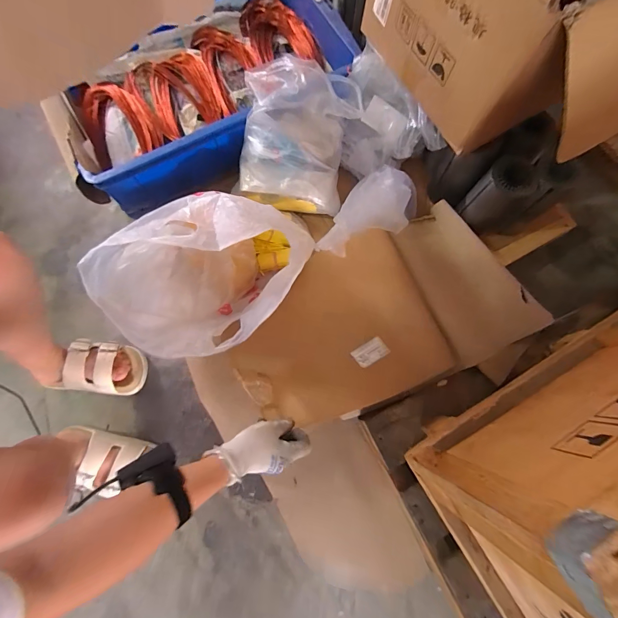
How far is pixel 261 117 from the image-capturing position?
69.5 centimetres

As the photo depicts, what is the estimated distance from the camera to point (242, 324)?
591mm

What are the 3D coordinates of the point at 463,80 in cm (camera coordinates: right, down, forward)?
(25.4, -37.5, 56.4)

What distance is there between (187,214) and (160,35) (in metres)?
0.620

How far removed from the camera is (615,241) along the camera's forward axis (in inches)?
38.32

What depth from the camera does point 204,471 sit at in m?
0.433

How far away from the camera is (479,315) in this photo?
73.5 cm

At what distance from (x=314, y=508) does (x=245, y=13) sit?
1242 millimetres

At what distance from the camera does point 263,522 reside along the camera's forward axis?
0.790m

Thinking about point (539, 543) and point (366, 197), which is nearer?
point (539, 543)

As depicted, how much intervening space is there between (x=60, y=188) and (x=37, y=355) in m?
0.591

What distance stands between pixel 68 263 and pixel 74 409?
385 millimetres

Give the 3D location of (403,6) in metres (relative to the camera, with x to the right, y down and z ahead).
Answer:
(0.164, -0.525, 0.597)

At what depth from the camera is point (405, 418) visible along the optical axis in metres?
0.734

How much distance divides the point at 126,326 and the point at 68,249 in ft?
1.688

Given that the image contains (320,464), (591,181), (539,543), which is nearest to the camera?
(539,543)

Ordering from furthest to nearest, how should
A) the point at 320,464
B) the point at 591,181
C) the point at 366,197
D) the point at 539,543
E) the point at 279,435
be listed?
the point at 591,181
the point at 320,464
the point at 366,197
the point at 279,435
the point at 539,543

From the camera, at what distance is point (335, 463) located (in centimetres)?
86.2

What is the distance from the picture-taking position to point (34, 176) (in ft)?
3.459

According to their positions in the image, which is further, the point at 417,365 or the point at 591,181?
the point at 591,181

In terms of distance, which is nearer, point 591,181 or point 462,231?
point 462,231

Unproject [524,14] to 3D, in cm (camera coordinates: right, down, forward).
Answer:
(27.0, -37.0, 43.3)

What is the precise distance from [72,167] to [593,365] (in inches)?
40.45
